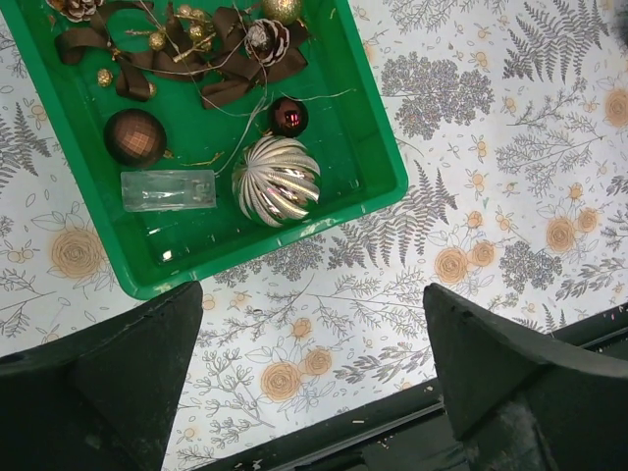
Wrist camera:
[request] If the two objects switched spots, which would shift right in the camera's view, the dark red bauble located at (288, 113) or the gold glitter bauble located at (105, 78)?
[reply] the gold glitter bauble
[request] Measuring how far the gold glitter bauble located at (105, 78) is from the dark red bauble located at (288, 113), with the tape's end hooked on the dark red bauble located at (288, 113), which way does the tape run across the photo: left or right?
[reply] left
